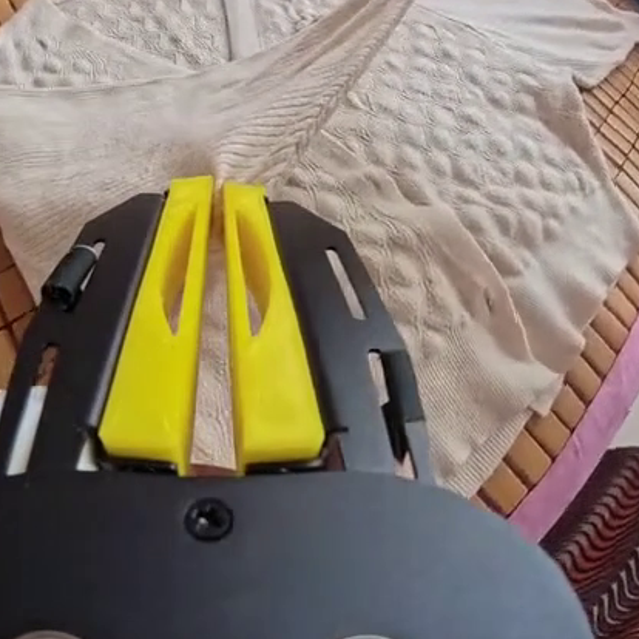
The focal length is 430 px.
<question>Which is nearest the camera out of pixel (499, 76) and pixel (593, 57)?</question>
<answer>Pixel (499, 76).</answer>
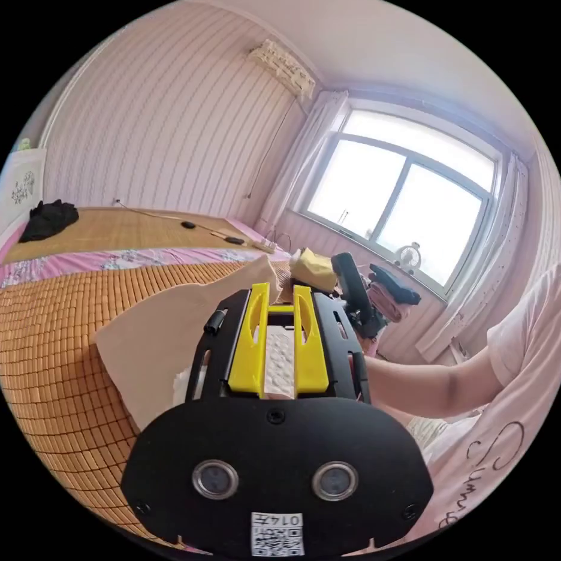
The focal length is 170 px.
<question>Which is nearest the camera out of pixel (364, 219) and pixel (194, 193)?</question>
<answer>Pixel (194, 193).</answer>
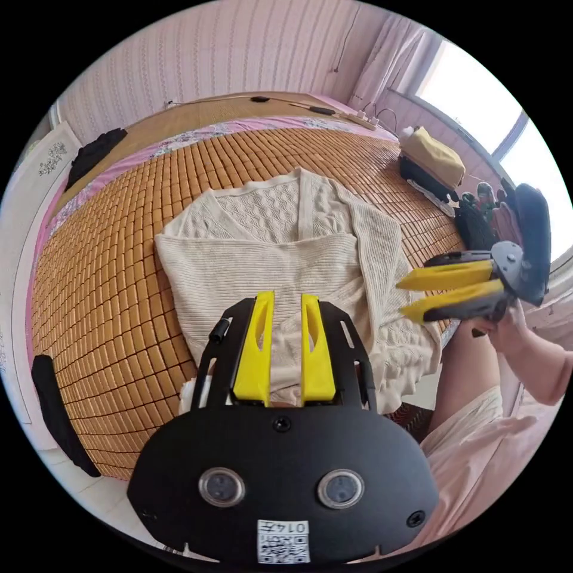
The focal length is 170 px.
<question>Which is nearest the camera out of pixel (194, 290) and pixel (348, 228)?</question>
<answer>Pixel (194, 290).</answer>
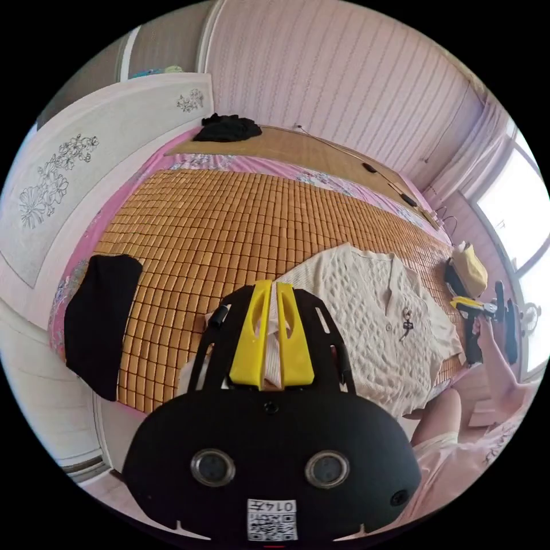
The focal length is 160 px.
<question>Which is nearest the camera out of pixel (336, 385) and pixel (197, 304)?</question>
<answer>Pixel (336, 385).</answer>
